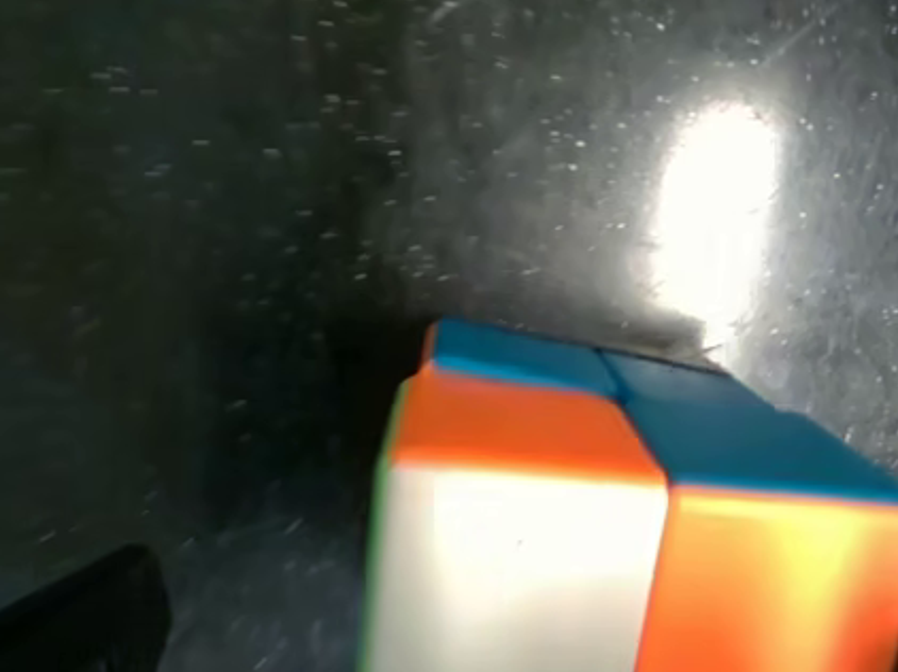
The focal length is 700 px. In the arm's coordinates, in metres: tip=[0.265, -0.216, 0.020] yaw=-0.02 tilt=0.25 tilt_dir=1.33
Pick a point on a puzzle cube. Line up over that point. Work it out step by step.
Puzzle cube: at (652, 536)
Spot straight below the gripper: (500, 564)
Offset right in the picture ≈ 0.014 m
Offset up in the picture ≈ 0.019 m
Picture right, in the arm's axes = (cos(yaw), sin(yaw)) = (cos(-0.02), sin(-0.02)) = (1.000, -0.020)
Picture up, in the arm's axes = (-sin(yaw), cos(yaw)) = (0.020, 1.000)
Move = offset right · picture right + offset up · picture up = 0.014 · (1.000, -0.020) + 0.019 · (0.020, 1.000) = (0.014, 0.019) m
Target = tip + move = (0.265, -0.216) + (0.014, 0.019) = (0.279, -0.197) m
Distance to move = √(0.014² + 0.019²) = 0.024 m
Lined up to begin with (within 0.02 m)? 0.024 ≥ 0.02, so no
